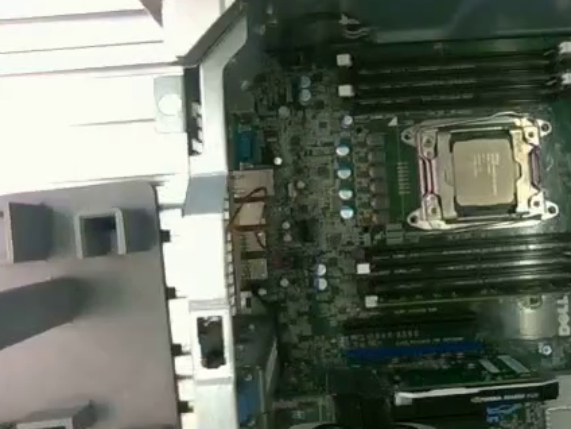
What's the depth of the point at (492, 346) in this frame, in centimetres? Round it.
35 centimetres.
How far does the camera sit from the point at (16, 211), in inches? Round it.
14 inches.
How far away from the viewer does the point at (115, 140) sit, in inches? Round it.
15 inches.
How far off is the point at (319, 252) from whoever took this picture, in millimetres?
356 millimetres.
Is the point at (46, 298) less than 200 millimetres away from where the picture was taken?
No.
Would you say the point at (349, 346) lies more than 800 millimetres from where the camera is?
No.
